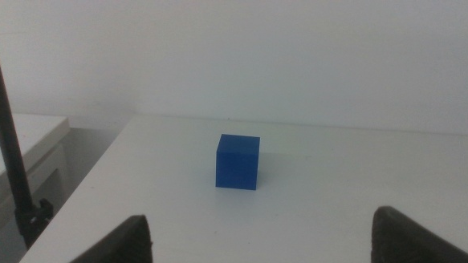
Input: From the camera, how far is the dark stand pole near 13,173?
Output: Approx. 43.4 centimetres.
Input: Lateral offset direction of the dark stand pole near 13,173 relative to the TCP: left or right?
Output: Left.
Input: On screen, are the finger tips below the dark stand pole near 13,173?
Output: Yes.
